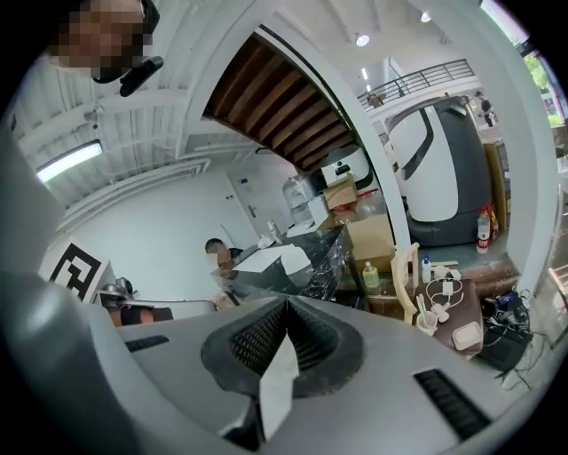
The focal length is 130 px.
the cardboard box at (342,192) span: 1.1 ft
